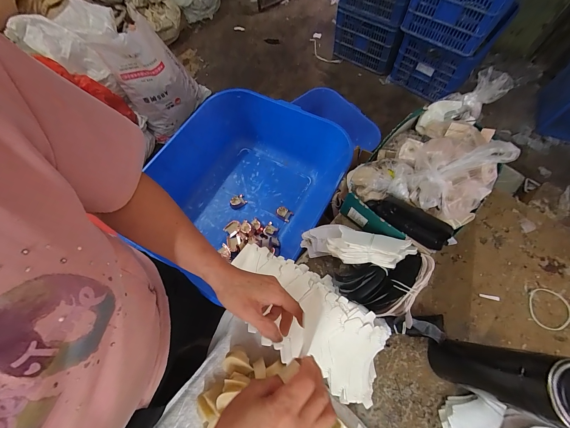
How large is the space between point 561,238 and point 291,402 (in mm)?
630

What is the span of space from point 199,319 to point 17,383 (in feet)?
1.88

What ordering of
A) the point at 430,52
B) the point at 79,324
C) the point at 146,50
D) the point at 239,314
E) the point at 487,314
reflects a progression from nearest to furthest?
1. the point at 79,324
2. the point at 239,314
3. the point at 487,314
4. the point at 146,50
5. the point at 430,52

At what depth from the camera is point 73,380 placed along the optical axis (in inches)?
7.31

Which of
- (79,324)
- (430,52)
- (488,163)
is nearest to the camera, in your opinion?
(79,324)

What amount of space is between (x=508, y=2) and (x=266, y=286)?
1.80m

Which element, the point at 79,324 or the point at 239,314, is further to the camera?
the point at 239,314

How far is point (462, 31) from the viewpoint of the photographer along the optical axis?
1.31m

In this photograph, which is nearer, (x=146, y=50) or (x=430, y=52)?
(x=146, y=50)

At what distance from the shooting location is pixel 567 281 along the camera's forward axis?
1.527ft

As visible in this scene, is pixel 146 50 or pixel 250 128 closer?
pixel 250 128

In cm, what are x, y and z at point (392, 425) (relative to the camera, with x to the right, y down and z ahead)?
(17.2, 33.6, 39.4)

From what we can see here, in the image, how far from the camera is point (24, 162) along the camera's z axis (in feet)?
0.52

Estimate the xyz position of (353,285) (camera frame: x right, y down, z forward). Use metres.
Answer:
(0.117, 0.122, 0.420)

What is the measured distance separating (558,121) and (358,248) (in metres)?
1.87

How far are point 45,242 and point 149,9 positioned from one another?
2329 millimetres

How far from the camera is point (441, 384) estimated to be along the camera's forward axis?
411mm

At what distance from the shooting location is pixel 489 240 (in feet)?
1.66

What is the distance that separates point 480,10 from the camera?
3.983 feet

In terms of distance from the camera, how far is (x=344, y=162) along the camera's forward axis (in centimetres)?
77.8

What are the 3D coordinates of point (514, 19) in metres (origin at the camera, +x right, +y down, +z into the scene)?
(1.492, -1.261, 1.606)

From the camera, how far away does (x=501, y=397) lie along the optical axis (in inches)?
11.55

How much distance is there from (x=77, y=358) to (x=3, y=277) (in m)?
0.08
